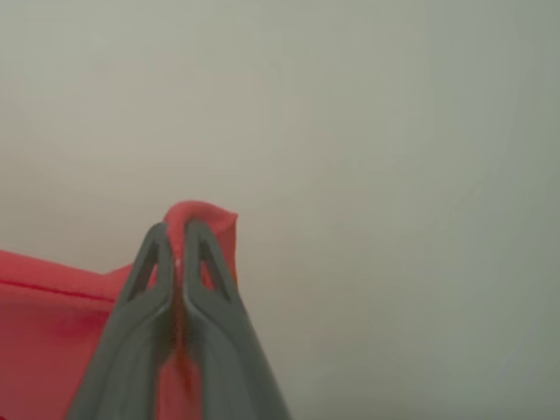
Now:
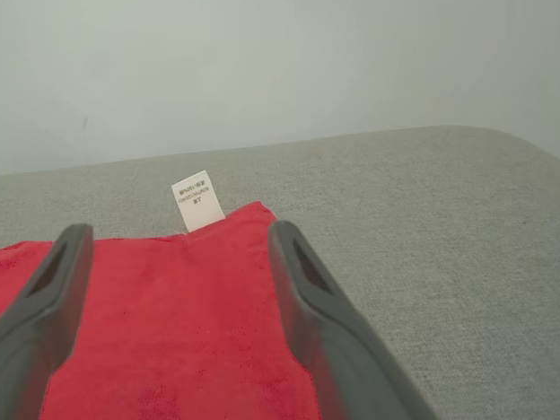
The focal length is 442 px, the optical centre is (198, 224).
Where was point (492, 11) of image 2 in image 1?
out of view
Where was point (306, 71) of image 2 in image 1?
[507, 348]
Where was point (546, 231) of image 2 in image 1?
out of view
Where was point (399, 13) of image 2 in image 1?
out of view
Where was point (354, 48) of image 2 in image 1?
out of view
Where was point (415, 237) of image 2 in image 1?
out of view
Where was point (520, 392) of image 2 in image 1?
out of view
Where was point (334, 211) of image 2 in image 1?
out of view
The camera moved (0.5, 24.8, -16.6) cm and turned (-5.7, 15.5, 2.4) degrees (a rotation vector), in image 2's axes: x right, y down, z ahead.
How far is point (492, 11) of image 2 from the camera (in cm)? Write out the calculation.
In image 1: out of view, so can't triangulate
Estimated depth ≈ 53.5 cm
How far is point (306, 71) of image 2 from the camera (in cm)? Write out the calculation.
In image 1: (507, 348)
Lens distortion: small
Without the rotation = (507, 348) rotated by (5.7, -15.5, -2.4) degrees = (353, 280)
Shift in y = 280 - 71 = 209 px
Pixels from centre = 280 - 224 = 56 px
Depth = (focal length * move down - pixels from centre * move ahead) / shift = (442 * 24.8 - 56 * (-16.6)) / 209 = (10961.6 - (-929.6)) / 209 = 11891.2 / 209 = 56.9 cm
